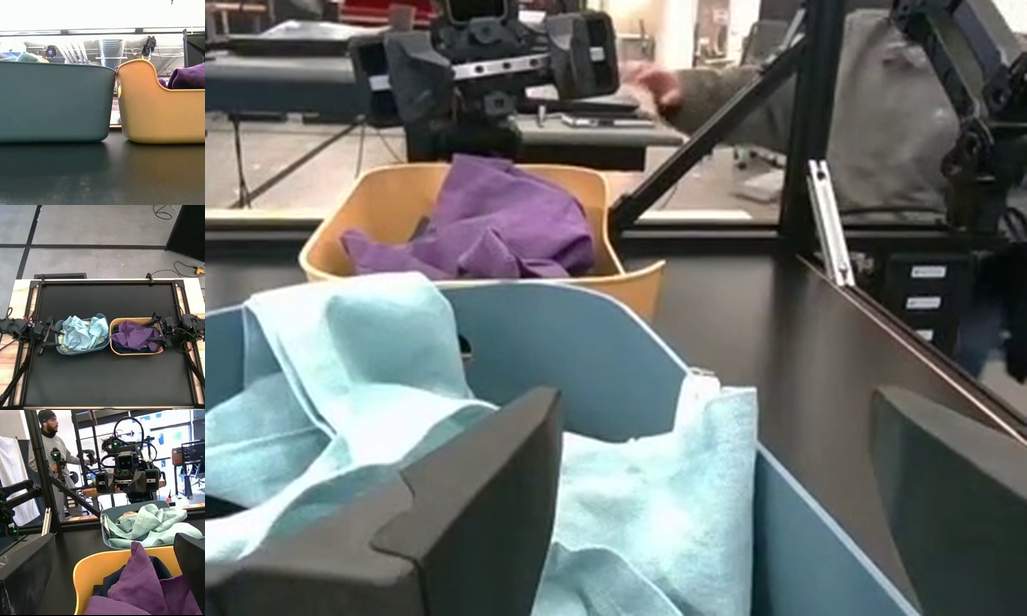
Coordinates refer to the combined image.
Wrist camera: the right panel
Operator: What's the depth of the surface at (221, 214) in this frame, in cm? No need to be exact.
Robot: Around 80 centimeters.
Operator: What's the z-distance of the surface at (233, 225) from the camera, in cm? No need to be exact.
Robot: Around 76 centimeters.
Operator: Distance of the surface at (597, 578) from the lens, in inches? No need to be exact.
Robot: Around 8 inches.
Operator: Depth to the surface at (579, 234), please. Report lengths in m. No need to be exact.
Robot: Around 0.44 meters.
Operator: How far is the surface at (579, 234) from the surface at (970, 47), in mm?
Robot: Around 620 millimeters.
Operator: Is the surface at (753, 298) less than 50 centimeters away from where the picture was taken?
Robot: No.
